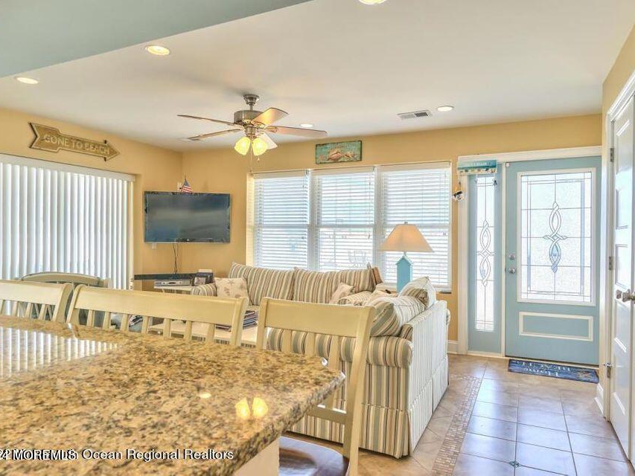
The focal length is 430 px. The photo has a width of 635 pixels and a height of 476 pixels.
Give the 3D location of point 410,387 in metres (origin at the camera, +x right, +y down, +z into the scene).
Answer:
(0.52, 0.84, 2.38)

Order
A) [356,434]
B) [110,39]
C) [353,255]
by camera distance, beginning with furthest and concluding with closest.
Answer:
[353,255]
[110,39]
[356,434]

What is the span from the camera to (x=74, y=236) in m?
4.80

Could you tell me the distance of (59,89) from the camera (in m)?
3.50

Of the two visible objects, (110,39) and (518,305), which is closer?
(110,39)

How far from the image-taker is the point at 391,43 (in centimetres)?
261

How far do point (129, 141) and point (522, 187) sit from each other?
461 centimetres

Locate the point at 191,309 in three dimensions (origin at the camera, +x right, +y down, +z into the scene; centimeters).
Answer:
(-38, 22, 129)

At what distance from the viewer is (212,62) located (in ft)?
9.59

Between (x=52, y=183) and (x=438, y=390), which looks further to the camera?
(x=52, y=183)

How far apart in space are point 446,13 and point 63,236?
14.4ft

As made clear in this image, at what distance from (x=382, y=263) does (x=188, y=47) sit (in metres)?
3.25

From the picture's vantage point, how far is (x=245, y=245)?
5.79 metres

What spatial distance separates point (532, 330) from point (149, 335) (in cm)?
415

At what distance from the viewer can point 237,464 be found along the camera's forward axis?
56cm

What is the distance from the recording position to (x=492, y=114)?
13.4 ft

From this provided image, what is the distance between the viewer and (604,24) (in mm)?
2375

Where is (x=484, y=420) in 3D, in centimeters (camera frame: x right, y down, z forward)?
(115, 126, 290)

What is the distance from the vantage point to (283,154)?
557 centimetres

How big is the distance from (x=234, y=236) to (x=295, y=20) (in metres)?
3.85

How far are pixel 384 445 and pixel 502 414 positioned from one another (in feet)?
3.60

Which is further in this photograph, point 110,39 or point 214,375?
point 110,39

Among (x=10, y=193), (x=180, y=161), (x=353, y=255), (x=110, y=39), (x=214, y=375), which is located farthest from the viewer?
(x=180, y=161)
